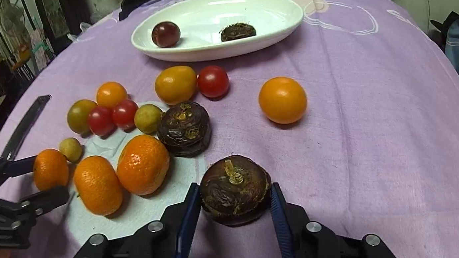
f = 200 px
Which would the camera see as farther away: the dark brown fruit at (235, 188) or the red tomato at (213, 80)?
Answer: the red tomato
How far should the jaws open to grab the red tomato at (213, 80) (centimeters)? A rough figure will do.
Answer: about 3 cm
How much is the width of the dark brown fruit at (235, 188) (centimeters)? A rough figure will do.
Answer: about 4 cm
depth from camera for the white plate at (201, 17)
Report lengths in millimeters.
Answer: about 318 mm
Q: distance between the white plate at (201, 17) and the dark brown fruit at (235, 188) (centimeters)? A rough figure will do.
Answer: about 33 cm
